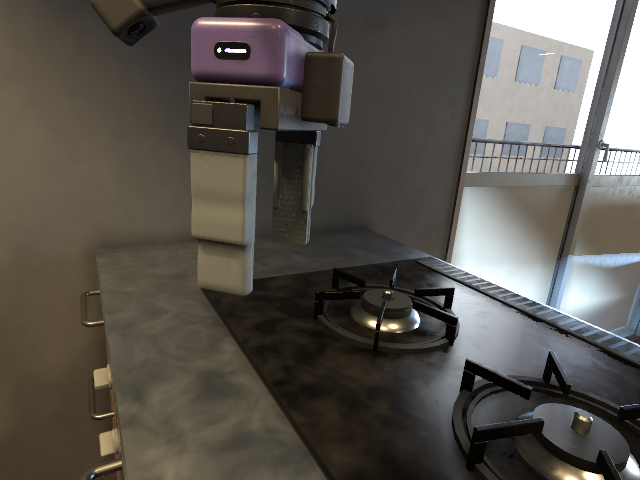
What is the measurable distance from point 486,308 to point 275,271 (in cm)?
36.6

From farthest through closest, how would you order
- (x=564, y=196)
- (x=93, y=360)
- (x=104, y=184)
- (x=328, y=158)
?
(x=564, y=196) → (x=328, y=158) → (x=93, y=360) → (x=104, y=184)

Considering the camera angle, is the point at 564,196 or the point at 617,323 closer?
the point at 564,196

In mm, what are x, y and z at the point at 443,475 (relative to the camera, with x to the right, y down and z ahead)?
(97, 185, 322)

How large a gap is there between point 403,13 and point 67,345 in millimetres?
1057

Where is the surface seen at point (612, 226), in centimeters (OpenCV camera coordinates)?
(139.1, -6.4, 194.9)

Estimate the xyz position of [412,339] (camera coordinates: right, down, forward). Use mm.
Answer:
(119, 128, 528)

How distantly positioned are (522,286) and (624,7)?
1140 millimetres

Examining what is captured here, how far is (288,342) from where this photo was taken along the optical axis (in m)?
0.497

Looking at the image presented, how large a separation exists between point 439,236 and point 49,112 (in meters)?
1.035

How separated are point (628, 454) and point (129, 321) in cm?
54.6

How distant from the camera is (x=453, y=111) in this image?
116.3 centimetres

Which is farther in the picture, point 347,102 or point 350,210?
point 350,210

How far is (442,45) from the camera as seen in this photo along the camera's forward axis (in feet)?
3.543

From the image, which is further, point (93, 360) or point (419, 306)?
point (93, 360)

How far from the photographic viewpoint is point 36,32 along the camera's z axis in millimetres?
669

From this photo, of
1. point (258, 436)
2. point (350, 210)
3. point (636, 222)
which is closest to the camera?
point (258, 436)

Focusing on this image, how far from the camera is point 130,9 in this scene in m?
0.225

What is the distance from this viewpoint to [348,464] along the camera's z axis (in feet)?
1.068

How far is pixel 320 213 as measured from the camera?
40.81 inches

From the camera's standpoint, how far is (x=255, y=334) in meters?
0.510

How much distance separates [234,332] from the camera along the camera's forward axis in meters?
0.512

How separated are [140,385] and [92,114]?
0.543 m
